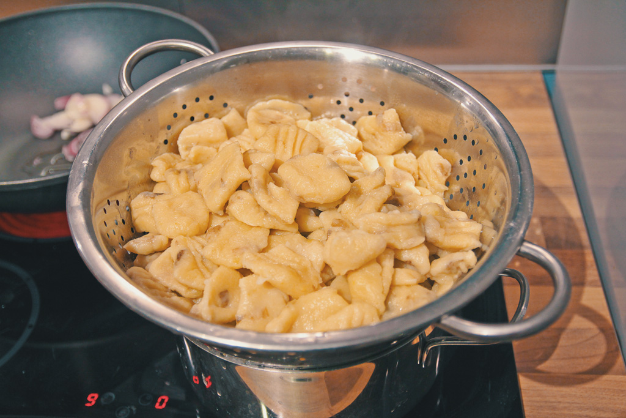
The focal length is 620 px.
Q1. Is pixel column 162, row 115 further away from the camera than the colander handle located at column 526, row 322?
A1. yes

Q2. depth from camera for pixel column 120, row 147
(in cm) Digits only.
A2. 36.8

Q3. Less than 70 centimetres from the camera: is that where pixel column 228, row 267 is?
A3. yes

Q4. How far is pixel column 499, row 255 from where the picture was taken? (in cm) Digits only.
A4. 29.3

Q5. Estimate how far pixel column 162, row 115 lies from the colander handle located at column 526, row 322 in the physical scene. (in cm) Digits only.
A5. 25.1

